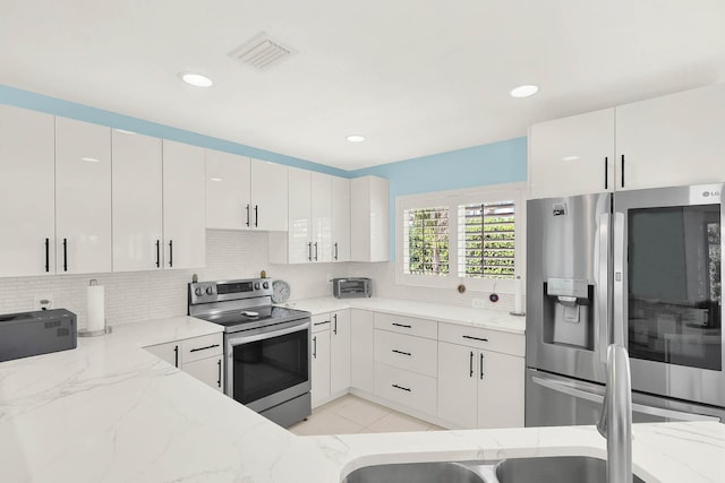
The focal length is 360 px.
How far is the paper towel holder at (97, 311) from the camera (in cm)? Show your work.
Edges: (95, 279), (95, 336)
Actual size ≈ 36.3 cm
Size in pixels = 336 − 279 = 57 px
Depth = focal length × actual size ÷ size in pixels = 360 × 36.3 ÷ 57 = 229.3 cm
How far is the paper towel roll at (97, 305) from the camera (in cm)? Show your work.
Edges: (96, 284), (96, 331)
Actual size ≈ 29.7 cm
Size in pixels = 331 − 284 = 47 px
Depth = focal length × actual size ÷ size in pixels = 360 × 29.7 ÷ 47 = 227.5 cm
